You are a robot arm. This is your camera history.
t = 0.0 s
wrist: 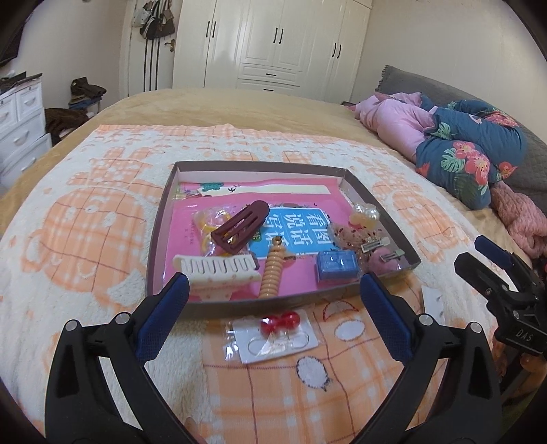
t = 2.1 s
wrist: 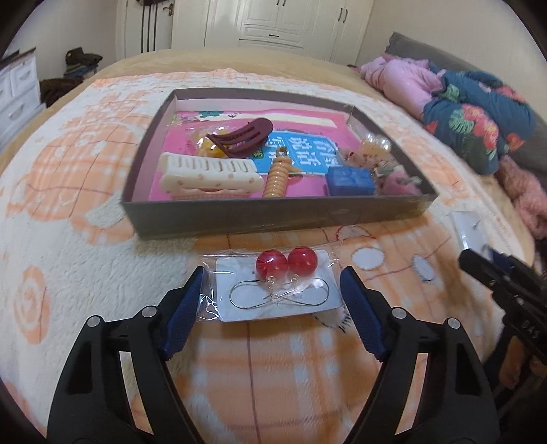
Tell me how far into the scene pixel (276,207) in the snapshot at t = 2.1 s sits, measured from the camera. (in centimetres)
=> 13.4
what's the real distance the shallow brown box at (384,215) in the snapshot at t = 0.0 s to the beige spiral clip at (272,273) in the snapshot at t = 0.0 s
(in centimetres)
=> 19.8
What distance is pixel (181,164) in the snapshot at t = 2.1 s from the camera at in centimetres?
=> 12.4
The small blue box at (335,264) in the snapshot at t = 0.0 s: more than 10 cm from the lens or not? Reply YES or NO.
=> YES
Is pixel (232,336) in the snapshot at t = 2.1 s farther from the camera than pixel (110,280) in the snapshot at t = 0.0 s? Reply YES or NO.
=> NO
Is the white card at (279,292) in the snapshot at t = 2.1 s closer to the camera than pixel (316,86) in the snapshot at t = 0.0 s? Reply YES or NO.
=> YES
